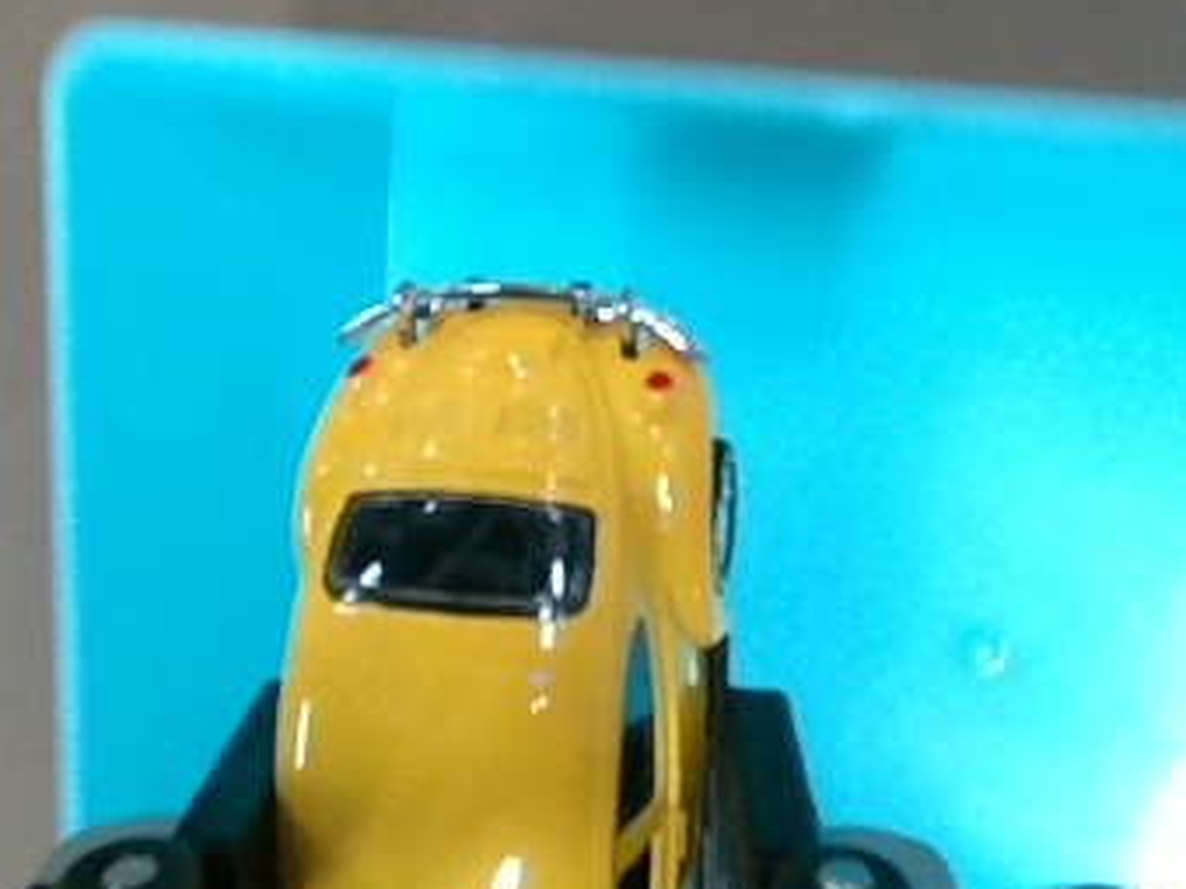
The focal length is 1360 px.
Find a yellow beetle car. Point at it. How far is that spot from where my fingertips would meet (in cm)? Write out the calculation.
Where the fingertips would meet: pixel (531, 764), depth ≈ 16.4 cm
Yellow beetle car: pixel (516, 512), depth ≈ 12.7 cm
Forward = object depth − fingertip depth = 12.7 − 16.4 = -3.7 cm
Right of the fingertips ≈ 0.1 cm
Down from the fingertips ≈ -3.7 cm
Distance = √(forward² + right² + down²) = √((-3.7)² + 0.1² + (-3.7)²) = 5.2 cm
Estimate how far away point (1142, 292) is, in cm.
26.8
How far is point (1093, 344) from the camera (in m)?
0.273
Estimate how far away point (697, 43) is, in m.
0.296
